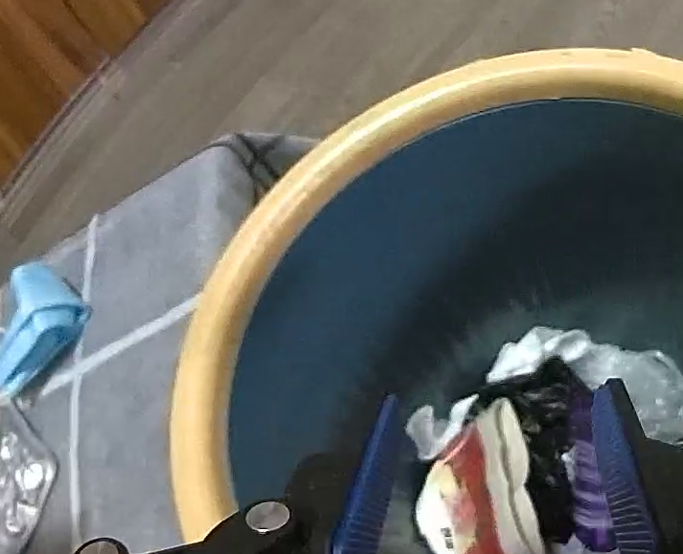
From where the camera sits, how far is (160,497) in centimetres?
24.1

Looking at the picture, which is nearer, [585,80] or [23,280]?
[585,80]

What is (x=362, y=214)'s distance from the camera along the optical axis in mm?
259

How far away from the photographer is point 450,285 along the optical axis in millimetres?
315

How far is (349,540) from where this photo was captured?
0.08 metres

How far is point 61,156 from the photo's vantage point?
0.93 meters

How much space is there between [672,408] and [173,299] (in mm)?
294

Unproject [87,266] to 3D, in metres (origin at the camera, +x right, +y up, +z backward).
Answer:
(-0.163, 0.005, -0.351)

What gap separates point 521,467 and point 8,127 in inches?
36.11

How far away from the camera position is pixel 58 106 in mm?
887

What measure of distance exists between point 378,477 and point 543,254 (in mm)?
239

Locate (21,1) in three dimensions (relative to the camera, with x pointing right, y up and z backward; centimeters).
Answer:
(-53.3, 40.7, -75.7)

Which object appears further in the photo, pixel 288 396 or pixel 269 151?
pixel 269 151

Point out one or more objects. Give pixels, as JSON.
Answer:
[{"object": "purple bottle", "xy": [589, 486]}]

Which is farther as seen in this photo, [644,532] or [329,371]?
[329,371]

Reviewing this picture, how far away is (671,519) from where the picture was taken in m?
0.07

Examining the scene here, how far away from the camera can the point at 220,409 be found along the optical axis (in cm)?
21.4

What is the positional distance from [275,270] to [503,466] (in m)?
0.15
